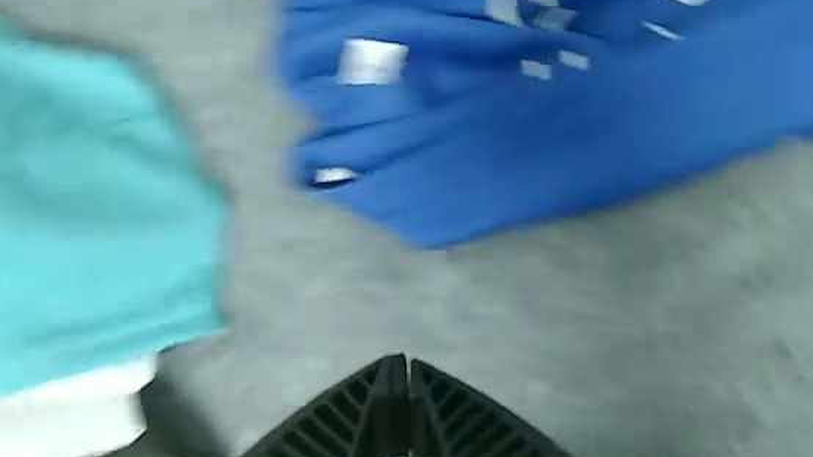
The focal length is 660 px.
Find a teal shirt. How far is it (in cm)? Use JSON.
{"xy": [79, 221], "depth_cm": 22.5}
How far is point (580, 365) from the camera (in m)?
0.25
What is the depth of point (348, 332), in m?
0.26
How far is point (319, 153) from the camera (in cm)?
25.4
